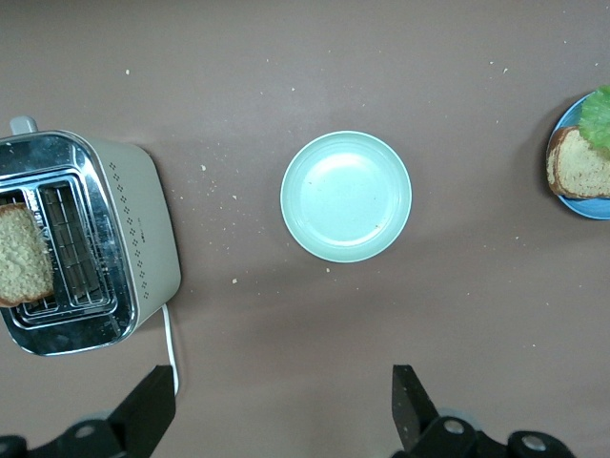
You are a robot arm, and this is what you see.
Is the blue plate located at (346,185) too wide to go between the gripper's fingers at their full opening of 10 cm? Yes or no?
Answer:
Yes
To reach the top bread slice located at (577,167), does the toaster need to go left or right, judging by the image?
Answer:
Right
To place the crinkled green lettuce leaf at the horizontal centre of the image, should we move it left or right?
Answer:
Left
With the blue plate located at (346,185) as reference, answer right or left: where is the toaster in the image?
Answer:
Left
